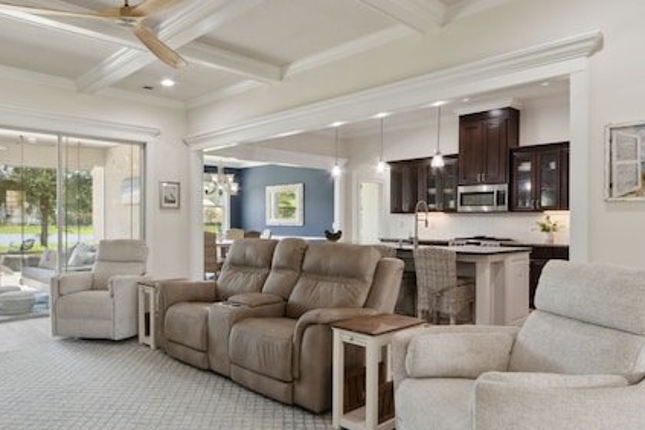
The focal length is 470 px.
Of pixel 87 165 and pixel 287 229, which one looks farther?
pixel 287 229

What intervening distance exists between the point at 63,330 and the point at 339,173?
5.29 m

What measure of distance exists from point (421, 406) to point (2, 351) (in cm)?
380

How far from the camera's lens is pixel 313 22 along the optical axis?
4.23 m

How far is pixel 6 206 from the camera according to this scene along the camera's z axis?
5.10m

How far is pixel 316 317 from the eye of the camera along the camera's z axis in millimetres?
2841

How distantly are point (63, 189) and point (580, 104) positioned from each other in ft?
17.7

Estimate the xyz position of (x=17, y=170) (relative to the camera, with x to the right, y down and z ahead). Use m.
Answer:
(-3.65, -0.54, 5.22)

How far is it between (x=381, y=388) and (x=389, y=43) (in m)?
3.11

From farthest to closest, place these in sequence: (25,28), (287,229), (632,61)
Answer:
(287,229) > (25,28) > (632,61)

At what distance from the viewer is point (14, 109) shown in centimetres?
503

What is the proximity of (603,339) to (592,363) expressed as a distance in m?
0.11

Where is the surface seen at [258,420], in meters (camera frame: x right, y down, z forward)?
(-0.39, 1.23, 2.76)

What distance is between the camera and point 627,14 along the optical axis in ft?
11.0

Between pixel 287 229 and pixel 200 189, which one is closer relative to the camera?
pixel 200 189

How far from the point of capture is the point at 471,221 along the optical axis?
7806 millimetres

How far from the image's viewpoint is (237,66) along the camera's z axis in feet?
16.2

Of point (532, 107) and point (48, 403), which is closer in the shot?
point (48, 403)

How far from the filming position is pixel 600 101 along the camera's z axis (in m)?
3.44

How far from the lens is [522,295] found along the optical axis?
524 cm

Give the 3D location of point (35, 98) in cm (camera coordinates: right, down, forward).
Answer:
(-342, -139, 524)

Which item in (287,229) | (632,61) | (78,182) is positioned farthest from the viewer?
(287,229)

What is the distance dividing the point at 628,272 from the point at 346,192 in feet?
24.2
